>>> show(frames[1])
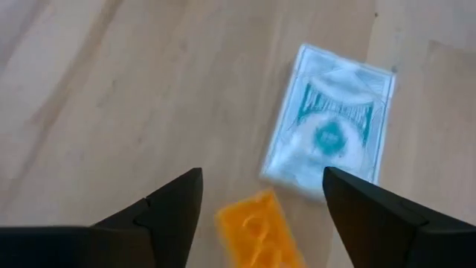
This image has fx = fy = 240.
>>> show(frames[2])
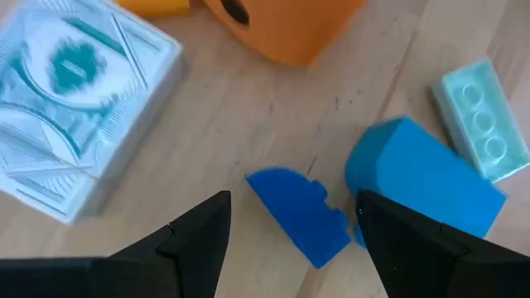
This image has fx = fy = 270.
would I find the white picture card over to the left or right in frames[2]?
left
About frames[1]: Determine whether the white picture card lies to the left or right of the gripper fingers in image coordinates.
right
